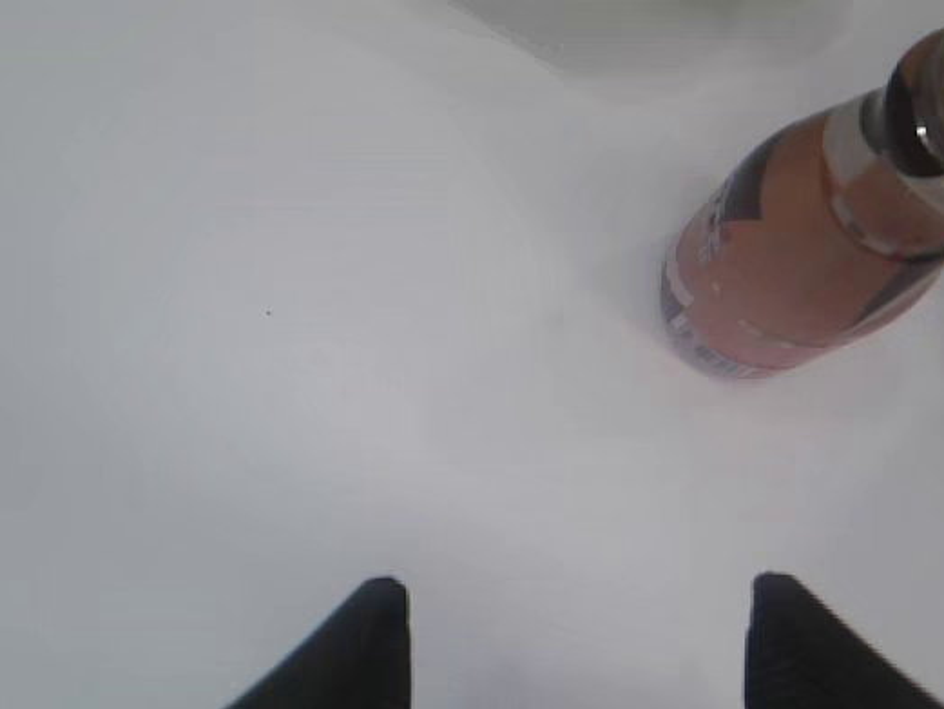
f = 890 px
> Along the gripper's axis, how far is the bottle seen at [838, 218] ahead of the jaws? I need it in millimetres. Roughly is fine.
~89 mm
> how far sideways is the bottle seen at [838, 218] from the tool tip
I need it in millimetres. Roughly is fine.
55 mm to the right
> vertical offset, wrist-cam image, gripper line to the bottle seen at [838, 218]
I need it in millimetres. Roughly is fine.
42 mm up
